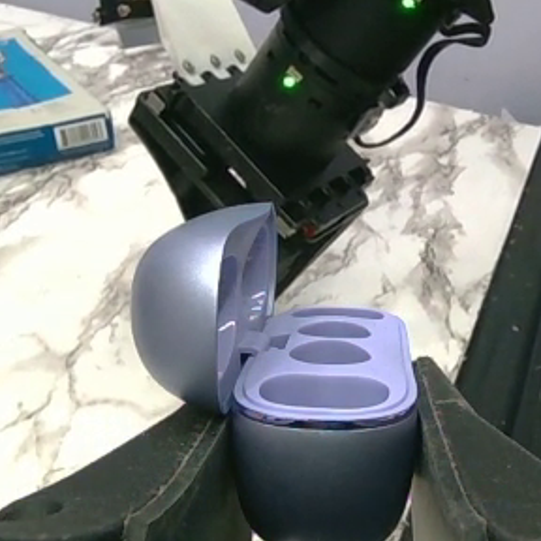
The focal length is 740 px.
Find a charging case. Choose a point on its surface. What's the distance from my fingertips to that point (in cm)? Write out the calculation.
Where the fingertips would meet: at (334, 376), depth: about 14.9 cm
Charging case: at (316, 391), depth: about 10.8 cm
Forward = object depth - fingertip depth = 10.8 - 14.9 = -4.1 cm
Right of the fingertips: about -0.1 cm
Down from the fingertips: about -0.3 cm
Total distance = sqrt(forward^2 + right^2 + down^2) = sqrt((-4.1)^2 + (-0.1)^2 + (-0.3)^2) = 4.1 cm
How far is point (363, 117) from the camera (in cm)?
32.1
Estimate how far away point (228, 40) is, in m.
0.353
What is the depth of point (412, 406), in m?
0.105
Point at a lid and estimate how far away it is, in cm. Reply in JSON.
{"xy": [203, 288], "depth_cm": 9.9}
